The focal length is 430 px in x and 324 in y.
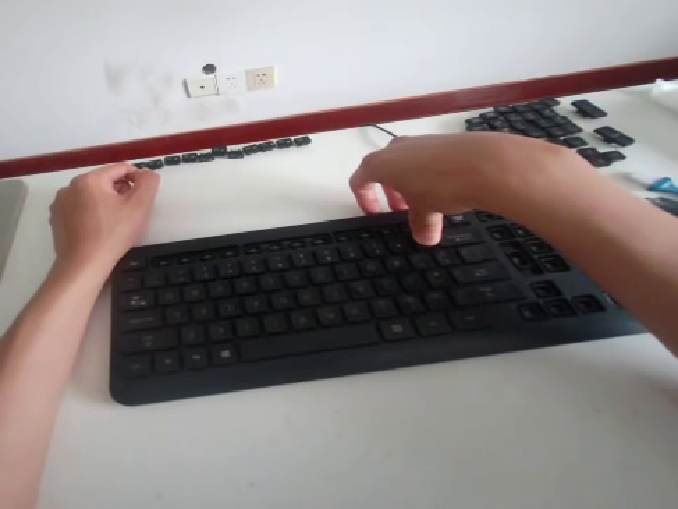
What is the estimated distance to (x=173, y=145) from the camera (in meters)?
1.476

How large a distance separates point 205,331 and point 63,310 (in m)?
0.100

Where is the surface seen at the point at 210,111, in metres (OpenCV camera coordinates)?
(-0.378, -0.560, 1.178)

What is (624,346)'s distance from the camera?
1.123ft

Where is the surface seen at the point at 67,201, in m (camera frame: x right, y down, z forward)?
(-0.220, -0.052, 0.310)

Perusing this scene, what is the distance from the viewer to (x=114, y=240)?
1.006 ft

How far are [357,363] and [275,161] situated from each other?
0.252 m

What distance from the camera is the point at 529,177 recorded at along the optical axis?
0.781ft

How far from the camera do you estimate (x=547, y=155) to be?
9.51 inches

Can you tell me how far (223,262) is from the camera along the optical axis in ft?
1.088

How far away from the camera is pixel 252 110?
1.239 m

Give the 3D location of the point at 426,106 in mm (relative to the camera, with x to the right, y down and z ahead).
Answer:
(300, -670, 1501)

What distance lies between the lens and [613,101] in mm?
509

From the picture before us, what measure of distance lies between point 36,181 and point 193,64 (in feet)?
3.005

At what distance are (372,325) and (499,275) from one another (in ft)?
0.354

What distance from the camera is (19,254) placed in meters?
0.345
